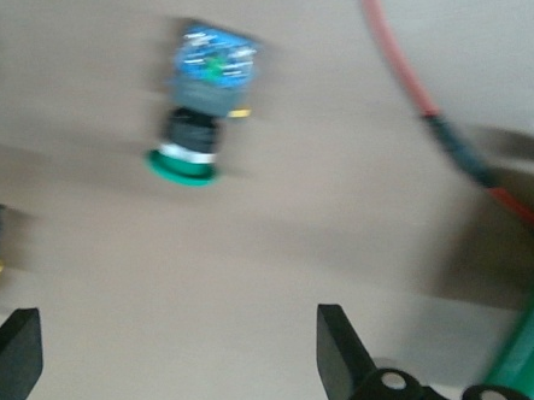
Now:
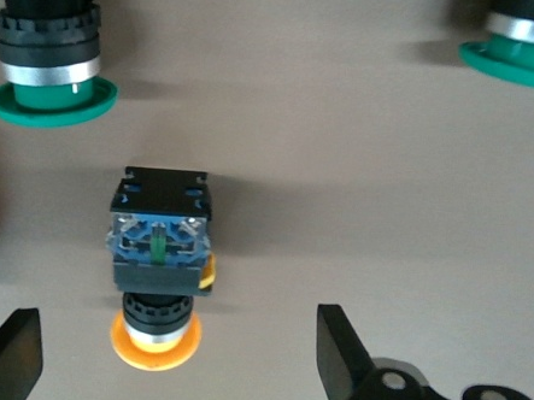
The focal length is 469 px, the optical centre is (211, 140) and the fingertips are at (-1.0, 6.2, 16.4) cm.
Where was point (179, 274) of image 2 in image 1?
out of view
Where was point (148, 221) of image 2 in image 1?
out of view
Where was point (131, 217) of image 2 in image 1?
out of view
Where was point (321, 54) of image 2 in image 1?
[74, 140]
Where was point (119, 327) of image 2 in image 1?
out of view
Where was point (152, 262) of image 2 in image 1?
out of view
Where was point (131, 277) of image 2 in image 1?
out of view
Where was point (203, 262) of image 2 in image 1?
out of view
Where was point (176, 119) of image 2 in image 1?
out of view
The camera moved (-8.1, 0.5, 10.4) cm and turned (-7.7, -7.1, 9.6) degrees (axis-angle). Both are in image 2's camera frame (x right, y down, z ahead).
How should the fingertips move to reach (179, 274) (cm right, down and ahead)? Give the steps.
Match in image 1: out of view, so can't triangulate
Depth ~ 17.2 cm
Right of the camera = (x - centre x) * depth / focal length = (179 - 211) * 17.2 / 469 = -1.2 cm
Down from the camera = (y - centre y) * depth / focal length = (274 - 140) * 17.2 / 469 = 4.9 cm
Offset = (right, down, depth) - fingertips = (-1.2, 4.9, 17.2) - (-1.0, 6.2, 16.4) = (-0.2, -1.3, 0.8) cm
Would closing now pinch that exact spot? maybe
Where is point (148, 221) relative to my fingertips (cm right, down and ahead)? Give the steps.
Match in image 1: out of view, so can't triangulate
Depth ~ 16.3 cm
Right of the camera = (x - centre x) * depth / focal length = (148 - 211) * 16.3 / 469 = -2.2 cm
Down from the camera = (y - centre y) * depth / focal length = (221 - 140) * 16.3 / 469 = 2.8 cm
Offset = (right, down, depth) - fingertips = (-2.2, 2.8, 16.3) - (-1.0, 6.2, 16.4) = (-1.2, -3.4, -0.1) cm
Would closing now pinch that exact spot? no
